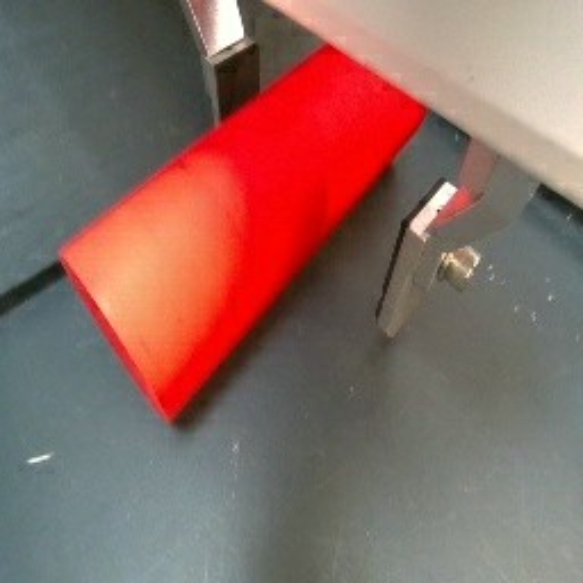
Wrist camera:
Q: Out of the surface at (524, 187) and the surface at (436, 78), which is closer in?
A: surface at (436, 78)
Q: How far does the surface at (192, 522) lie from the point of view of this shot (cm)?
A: 11.0
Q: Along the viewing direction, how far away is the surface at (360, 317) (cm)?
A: 14.5
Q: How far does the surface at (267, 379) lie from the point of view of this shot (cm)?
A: 13.2
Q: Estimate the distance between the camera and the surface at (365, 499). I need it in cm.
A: 11.4
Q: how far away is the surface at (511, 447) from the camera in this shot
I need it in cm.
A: 12.3
